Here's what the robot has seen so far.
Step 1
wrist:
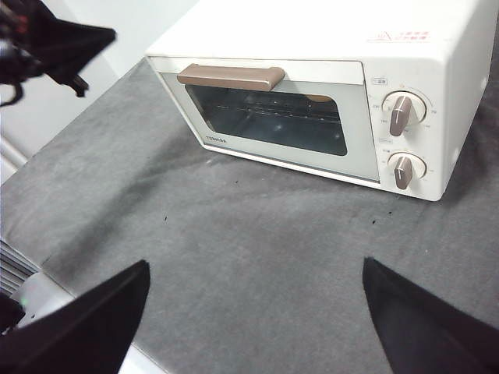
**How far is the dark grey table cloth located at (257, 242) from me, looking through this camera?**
45.4 cm

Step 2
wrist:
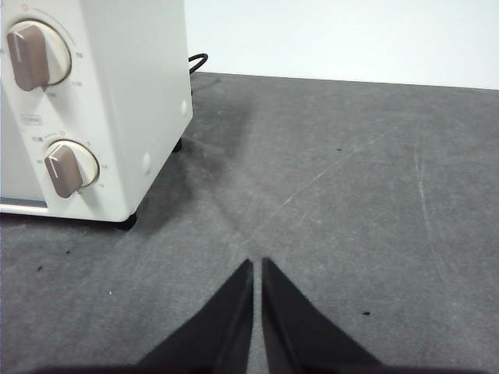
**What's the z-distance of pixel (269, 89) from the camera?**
62.2 cm

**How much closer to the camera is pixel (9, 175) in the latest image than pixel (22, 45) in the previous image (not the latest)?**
11.3 cm

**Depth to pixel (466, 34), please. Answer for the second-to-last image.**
28.1 cm

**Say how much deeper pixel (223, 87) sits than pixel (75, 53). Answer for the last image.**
42.2 cm

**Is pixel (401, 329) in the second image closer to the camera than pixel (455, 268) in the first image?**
yes

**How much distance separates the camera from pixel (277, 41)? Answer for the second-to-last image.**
35.4 cm

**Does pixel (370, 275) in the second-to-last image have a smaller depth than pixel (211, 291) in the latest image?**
yes

